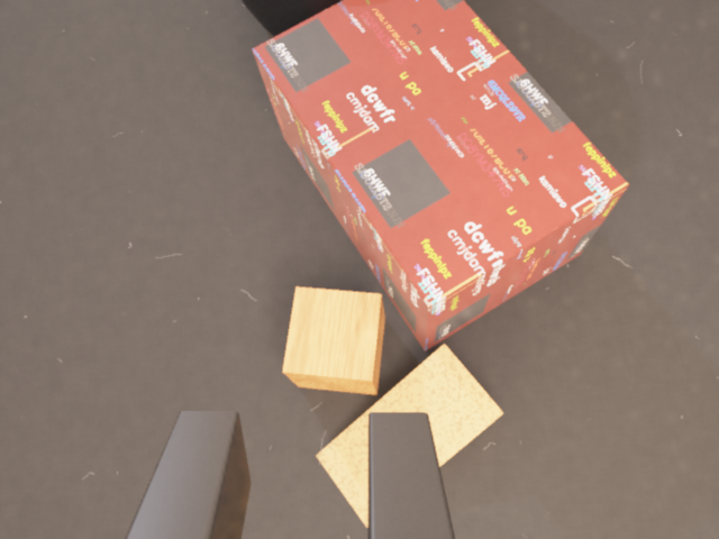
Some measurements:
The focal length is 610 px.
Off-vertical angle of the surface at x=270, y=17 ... 11°
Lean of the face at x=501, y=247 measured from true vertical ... 90°
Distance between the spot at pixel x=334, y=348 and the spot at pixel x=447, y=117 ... 126 mm
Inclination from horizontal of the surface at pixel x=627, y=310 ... 0°
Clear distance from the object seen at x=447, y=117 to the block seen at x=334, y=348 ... 9 mm
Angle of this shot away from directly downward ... 21°
